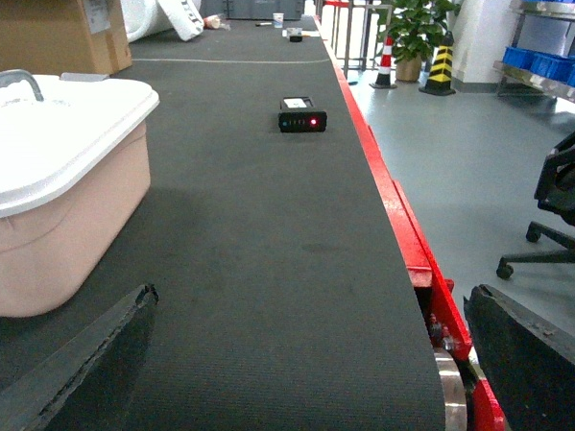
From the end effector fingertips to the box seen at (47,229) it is 30.3 centimeters.
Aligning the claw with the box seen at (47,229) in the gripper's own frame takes 20.6 centimeters to the left and 10.9 centimeters down.
